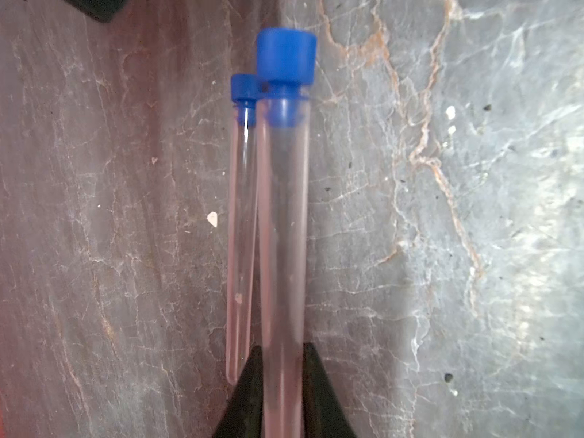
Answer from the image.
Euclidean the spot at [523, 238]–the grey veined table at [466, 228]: 18 mm
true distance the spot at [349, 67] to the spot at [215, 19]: 80 mm
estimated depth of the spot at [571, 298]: 90 mm
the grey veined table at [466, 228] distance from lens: 99 mm
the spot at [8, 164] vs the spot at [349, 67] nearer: the spot at [349, 67]
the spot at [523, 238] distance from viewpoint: 93 mm
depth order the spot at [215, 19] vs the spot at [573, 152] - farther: the spot at [215, 19]
